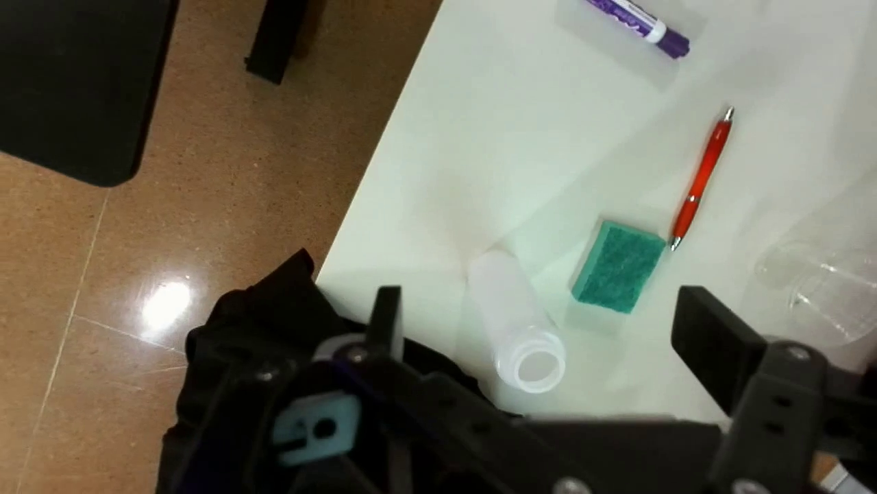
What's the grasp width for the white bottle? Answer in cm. 4.5 centimeters.
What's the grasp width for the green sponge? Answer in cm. 6.2 centimeters.
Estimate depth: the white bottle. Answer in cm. 34.8 centimeters.
